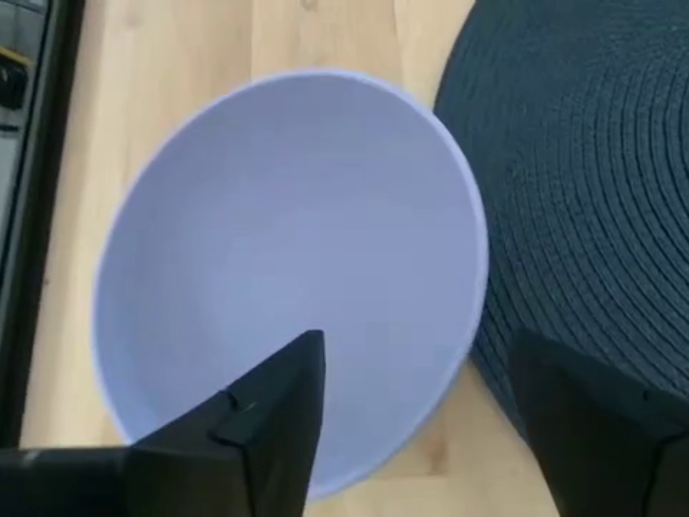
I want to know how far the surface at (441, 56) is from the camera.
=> Roughly 239 mm from the viewpoint.
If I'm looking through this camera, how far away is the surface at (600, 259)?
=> I'd say 179 mm.
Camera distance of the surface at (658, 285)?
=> About 168 mm.
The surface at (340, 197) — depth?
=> About 201 mm.
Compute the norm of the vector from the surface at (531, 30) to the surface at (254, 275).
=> About 176 mm, straight-line.
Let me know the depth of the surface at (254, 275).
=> Its depth is about 215 mm.
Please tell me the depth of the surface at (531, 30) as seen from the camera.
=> Roughly 220 mm.
